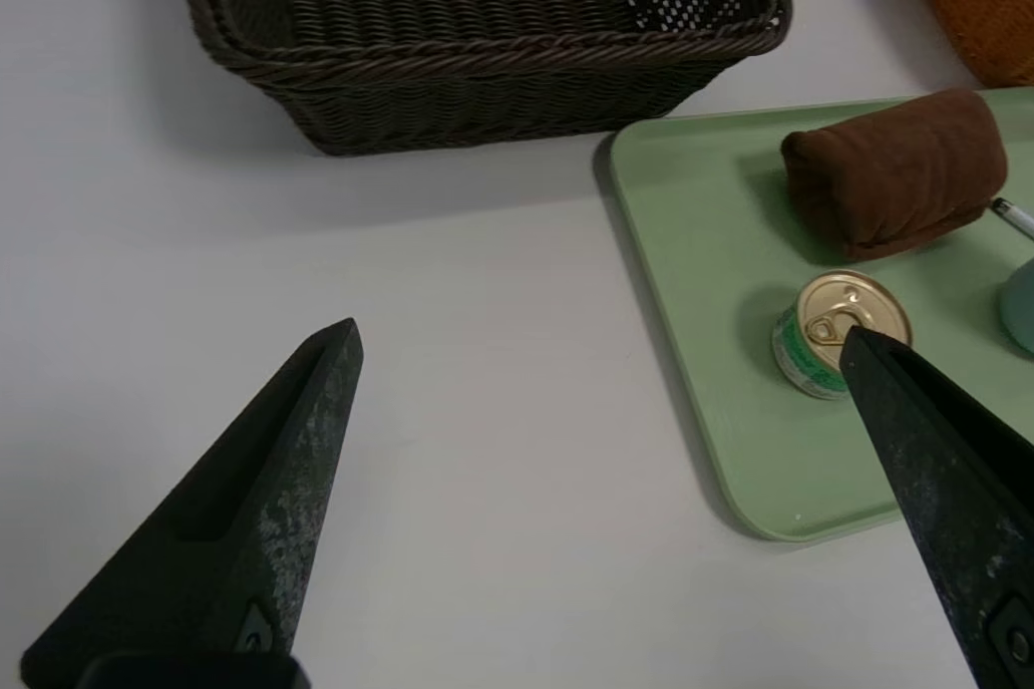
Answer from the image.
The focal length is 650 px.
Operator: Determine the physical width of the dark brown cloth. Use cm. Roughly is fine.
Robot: 8 cm
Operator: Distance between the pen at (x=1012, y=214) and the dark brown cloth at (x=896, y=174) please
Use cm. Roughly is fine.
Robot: 14 cm
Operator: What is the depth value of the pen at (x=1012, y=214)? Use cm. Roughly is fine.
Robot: 43 cm
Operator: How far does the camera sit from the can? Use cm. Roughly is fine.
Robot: 35 cm
